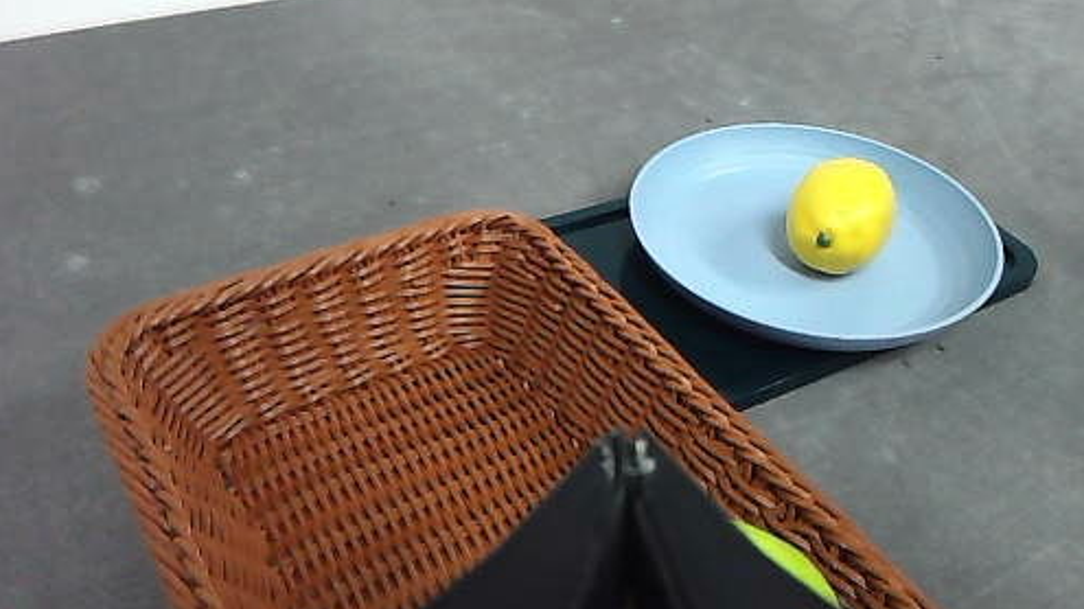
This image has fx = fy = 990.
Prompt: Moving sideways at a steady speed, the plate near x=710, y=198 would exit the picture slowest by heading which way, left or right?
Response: left

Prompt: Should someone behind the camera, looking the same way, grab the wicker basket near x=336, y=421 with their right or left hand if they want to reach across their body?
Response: right

